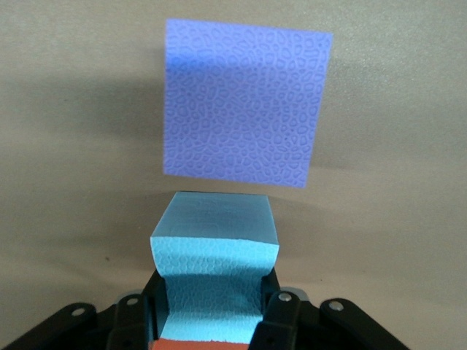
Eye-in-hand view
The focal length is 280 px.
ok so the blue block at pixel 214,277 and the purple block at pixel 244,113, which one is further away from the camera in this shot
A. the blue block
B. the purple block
B
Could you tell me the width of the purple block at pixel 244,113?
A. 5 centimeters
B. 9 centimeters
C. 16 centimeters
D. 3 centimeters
B
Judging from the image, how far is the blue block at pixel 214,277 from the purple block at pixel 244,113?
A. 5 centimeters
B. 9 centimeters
B
